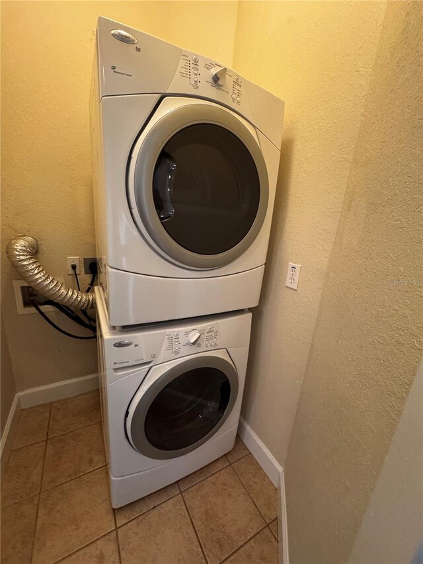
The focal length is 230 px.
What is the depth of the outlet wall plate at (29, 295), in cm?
130.0
